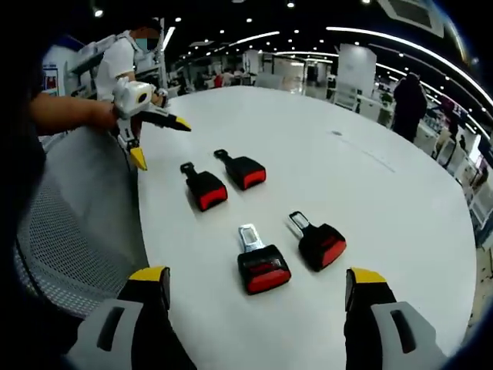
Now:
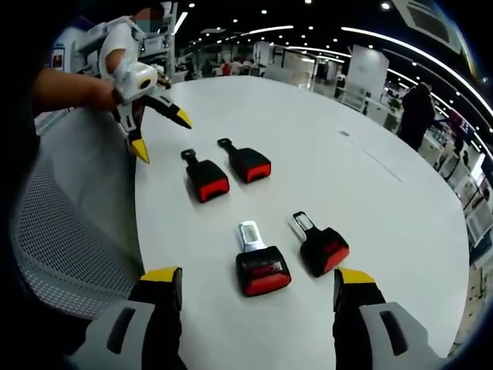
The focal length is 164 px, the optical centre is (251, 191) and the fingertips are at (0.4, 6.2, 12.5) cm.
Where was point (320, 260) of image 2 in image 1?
[318, 255]
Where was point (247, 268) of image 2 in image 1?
[248, 267]
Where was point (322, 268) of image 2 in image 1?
[320, 263]
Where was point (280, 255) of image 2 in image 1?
[278, 253]
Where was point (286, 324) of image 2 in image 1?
[290, 318]
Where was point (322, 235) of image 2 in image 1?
[318, 231]
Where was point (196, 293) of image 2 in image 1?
[201, 294]
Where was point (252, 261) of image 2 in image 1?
[252, 260]
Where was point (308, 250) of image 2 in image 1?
[306, 246]
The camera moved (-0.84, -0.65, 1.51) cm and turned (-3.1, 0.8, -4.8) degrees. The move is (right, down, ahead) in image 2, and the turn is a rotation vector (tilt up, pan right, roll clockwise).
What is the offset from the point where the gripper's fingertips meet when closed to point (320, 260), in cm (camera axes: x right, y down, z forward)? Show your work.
Match in image 1: (318, 255)
Lens distortion: too large to triangulate
Depth by eye ≈ 16.6 cm
Right of the camera ≈ 7.9 cm
Down from the camera ≈ 7.9 cm
Offset = (right, down, depth) − fingertips = (7.9, 7.9, 16.6) − (0.4, 6.2, 12.5) = (7.5, 1.7, 4.1) cm
Between the fingers? no
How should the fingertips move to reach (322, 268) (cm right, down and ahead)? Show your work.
Match in image 1: (320, 263)
Lens distortion: too large to triangulate
Depth by eye ≈ 16.3 cm
Right of the camera ≈ 8.3 cm
Down from the camera ≈ 8.9 cm
Offset = (right, down, depth) − fingertips = (8.3, 8.9, 16.3) − (0.4, 6.2, 12.5) = (7.9, 2.7, 3.8) cm
Between the fingers? no
